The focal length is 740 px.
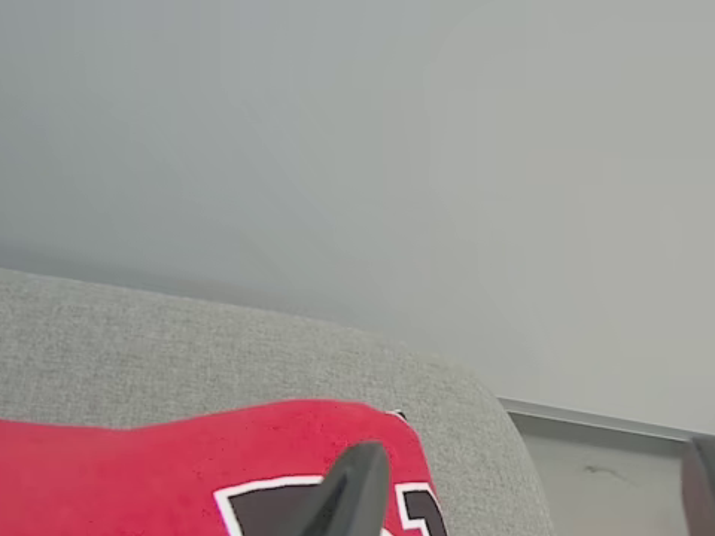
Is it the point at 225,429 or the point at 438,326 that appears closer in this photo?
the point at 225,429

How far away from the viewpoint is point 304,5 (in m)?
0.48

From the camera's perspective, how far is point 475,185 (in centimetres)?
57.3

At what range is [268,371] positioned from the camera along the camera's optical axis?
1.081ft

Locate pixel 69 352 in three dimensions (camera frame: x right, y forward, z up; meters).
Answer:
(-0.110, 0.311, -0.034)

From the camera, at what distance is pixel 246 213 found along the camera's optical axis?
0.59 metres

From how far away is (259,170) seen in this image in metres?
0.56

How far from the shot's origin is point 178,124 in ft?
1.77

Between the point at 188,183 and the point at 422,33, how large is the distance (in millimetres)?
204

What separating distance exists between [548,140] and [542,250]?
0.11m

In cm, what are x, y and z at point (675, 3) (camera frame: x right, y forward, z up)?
(20.9, 46.7, 17.7)

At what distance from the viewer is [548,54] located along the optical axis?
19.53 inches

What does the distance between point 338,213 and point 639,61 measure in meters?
0.25

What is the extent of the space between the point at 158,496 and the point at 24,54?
385 millimetres

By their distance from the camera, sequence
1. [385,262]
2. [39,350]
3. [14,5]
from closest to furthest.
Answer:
1. [39,350]
2. [14,5]
3. [385,262]

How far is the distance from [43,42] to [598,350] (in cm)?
53.0

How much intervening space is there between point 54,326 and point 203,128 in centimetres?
25.0

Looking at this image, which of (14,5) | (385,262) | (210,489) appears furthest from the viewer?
(385,262)

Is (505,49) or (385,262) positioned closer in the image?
(505,49)

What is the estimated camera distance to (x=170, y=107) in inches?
20.90

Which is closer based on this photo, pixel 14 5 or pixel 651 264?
pixel 14 5

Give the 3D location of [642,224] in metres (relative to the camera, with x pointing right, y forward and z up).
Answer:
(0.244, 0.603, 0.039)

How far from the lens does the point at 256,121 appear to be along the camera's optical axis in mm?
537
